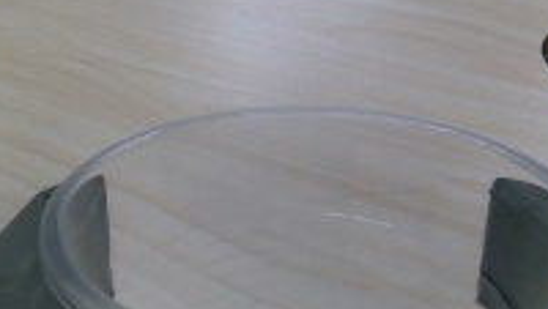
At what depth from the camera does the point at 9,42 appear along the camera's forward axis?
0.921 ft

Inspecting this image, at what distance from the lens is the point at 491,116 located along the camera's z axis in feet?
0.752

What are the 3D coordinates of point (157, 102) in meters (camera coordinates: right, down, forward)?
(-0.048, -0.021, 0.244)

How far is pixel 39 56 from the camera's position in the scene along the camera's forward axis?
271 mm

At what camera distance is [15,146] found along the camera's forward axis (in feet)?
0.754

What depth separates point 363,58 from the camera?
0.258 meters

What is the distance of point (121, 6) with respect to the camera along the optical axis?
0.297m

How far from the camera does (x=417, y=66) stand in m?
0.252

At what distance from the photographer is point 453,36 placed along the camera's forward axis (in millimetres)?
265

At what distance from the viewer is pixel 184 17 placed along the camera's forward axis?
0.940 feet
